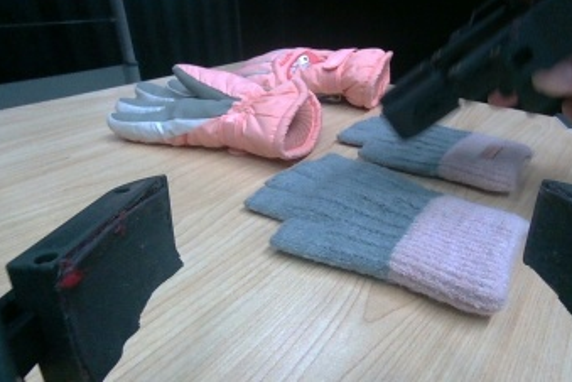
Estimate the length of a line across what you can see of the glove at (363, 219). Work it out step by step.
Physical size ~ 15.1 cm
Edge pixels: (265, 187), (510, 267)
Apparent size = sqrt((510 - 265)**2 + (267 - 187)**2) = 258 px
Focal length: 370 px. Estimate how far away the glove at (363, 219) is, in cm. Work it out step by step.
Distance from the camera = focal length * physical size / apparent size = 370 * 15.1 / 258 = 21.7 cm
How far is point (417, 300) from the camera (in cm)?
17.3
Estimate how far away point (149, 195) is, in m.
0.08
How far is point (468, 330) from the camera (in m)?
0.16
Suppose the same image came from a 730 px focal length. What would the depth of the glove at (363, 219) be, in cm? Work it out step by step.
Distance from the camera = focal length * physical size / apparent size = 730 * 15.1 / 258 = 42.7 cm
